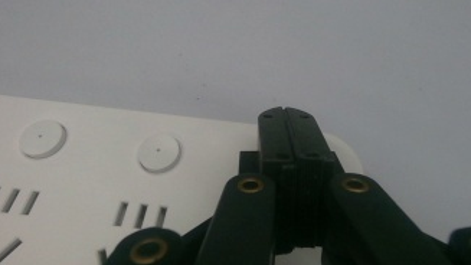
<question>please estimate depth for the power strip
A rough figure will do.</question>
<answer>10 cm.</answer>
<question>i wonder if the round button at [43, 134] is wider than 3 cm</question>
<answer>No.</answer>
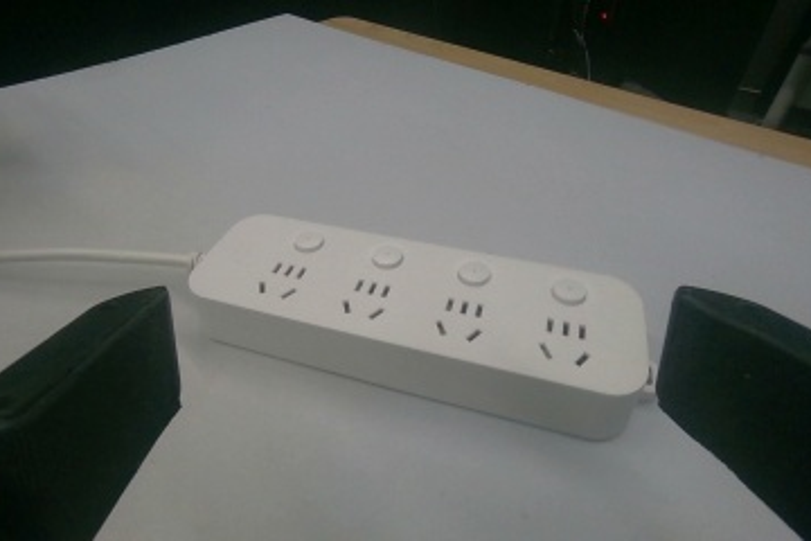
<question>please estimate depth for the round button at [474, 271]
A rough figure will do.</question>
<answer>23 cm.</answer>
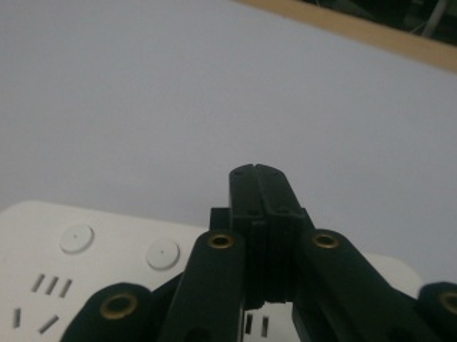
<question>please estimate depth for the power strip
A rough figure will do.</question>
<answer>14 cm.</answer>
